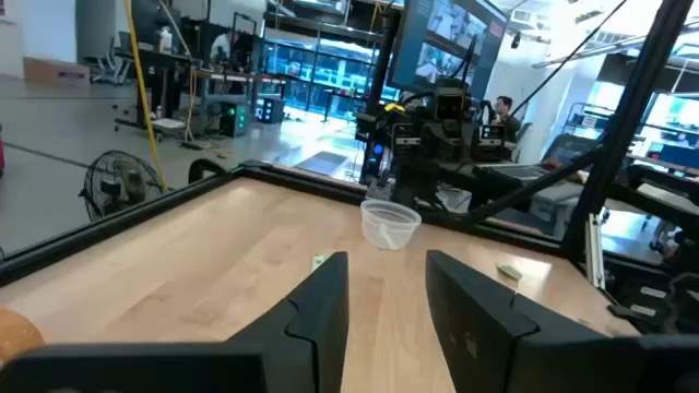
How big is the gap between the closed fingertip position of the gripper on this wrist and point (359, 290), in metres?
0.346

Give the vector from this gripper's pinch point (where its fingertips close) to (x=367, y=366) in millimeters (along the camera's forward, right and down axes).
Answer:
(214, 4, 134)

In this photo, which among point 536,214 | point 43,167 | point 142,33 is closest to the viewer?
point 536,214

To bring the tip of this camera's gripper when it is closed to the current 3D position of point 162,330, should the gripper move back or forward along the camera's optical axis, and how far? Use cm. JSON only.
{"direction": "forward", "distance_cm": 20.3}

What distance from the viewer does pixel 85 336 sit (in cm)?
28.8

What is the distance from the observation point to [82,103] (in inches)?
183.07

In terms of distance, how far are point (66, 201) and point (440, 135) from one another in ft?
8.622

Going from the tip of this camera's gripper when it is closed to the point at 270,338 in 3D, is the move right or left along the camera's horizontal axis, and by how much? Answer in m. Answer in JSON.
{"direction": "left", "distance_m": 0.024}

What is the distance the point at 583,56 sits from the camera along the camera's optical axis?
3900 millimetres

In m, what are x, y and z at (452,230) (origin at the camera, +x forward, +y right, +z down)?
(0.718, 0.204, 0.063)

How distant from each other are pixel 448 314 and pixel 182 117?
4577mm

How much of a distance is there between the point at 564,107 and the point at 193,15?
4.566 meters

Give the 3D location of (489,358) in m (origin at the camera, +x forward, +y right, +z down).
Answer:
(0.067, 0.026, 0.030)

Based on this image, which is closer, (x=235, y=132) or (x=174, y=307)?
(x=174, y=307)

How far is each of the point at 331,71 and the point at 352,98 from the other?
0.502 metres

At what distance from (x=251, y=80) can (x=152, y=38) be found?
1.161 metres

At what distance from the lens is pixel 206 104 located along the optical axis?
405.9 cm

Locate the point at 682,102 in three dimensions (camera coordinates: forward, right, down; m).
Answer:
(3.958, 3.725, -1.108)

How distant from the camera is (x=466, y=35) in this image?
1.350 metres

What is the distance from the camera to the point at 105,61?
4911mm

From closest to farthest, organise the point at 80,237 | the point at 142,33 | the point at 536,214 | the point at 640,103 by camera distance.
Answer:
the point at 80,237
the point at 640,103
the point at 536,214
the point at 142,33

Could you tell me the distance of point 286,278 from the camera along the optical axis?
43.3 centimetres

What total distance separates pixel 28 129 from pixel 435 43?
4.038 m

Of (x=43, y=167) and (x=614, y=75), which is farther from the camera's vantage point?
(x=614, y=75)

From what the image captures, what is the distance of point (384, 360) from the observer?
0.334 metres

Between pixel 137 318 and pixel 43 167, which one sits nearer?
pixel 137 318

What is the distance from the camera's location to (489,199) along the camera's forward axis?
1.048m
